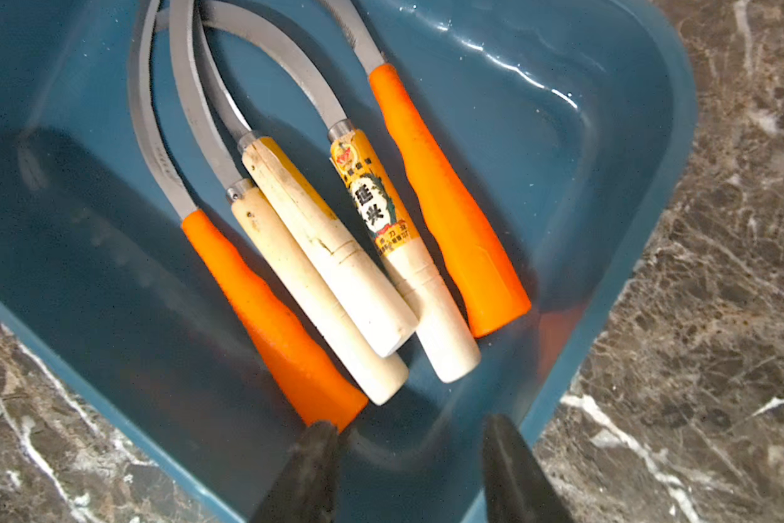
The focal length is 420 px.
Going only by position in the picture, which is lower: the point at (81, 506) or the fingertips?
the point at (81, 506)

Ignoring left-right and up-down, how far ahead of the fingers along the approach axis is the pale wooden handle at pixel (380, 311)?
roughly 9.0 cm

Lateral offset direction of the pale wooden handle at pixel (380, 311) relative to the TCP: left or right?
left

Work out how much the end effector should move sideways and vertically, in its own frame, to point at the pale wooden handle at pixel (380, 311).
left: 1.5 cm, then down: 4.1 cm

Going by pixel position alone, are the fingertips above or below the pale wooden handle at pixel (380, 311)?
below

